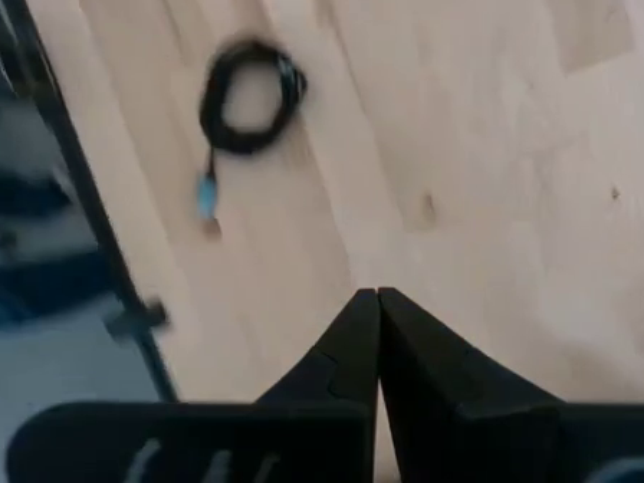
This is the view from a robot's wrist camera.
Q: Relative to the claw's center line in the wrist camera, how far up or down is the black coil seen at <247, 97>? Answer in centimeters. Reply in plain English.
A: 2.3 centimeters up.
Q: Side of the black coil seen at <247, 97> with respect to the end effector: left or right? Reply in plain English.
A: My answer: left.
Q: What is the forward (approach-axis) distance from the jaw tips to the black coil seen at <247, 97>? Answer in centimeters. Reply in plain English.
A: It's 27.5 centimeters.
